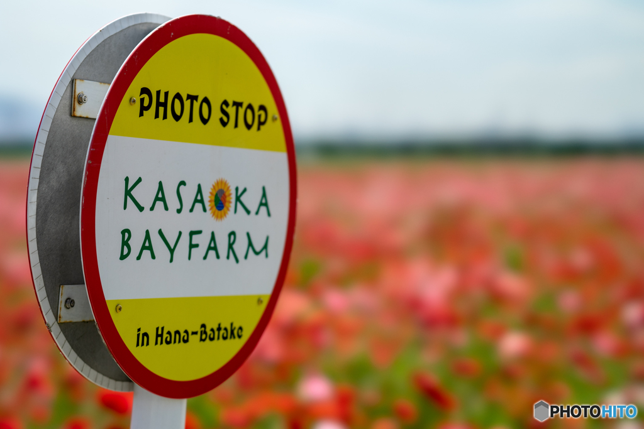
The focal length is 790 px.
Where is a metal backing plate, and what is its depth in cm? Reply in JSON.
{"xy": [65, 196], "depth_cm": 92.8}
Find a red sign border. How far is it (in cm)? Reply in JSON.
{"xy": [90, 203], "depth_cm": 89.4}
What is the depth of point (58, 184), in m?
0.919
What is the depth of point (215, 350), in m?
1.051
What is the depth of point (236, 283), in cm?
106.8
